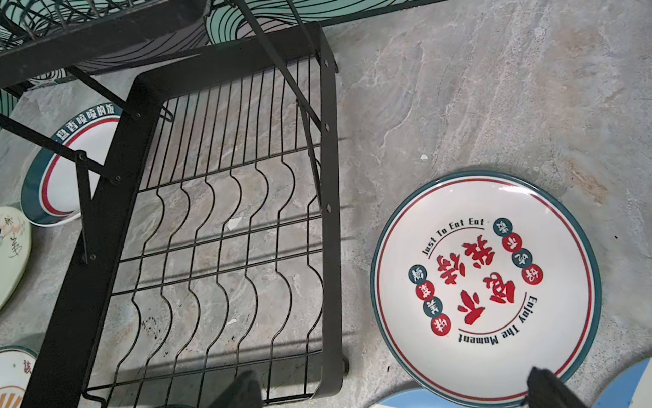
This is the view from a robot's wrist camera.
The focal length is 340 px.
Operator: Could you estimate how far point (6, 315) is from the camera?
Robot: 0.514 m.
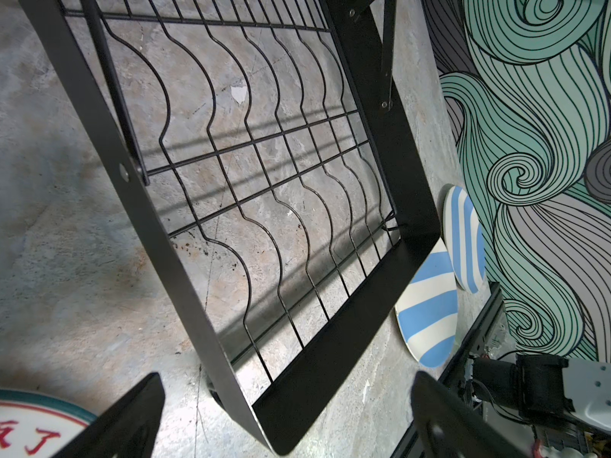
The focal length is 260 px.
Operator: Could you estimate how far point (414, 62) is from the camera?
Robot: 0.518 m.
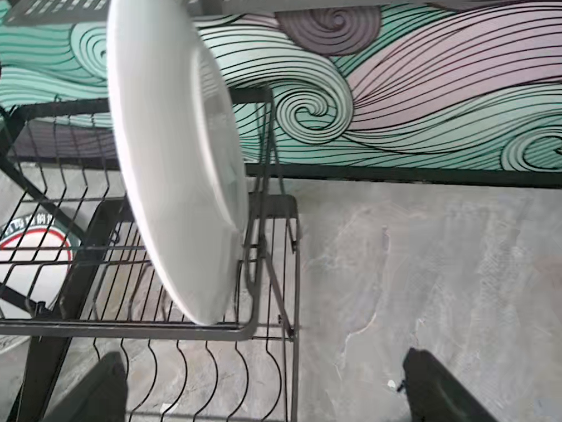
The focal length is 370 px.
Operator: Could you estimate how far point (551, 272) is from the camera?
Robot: 0.488 m.
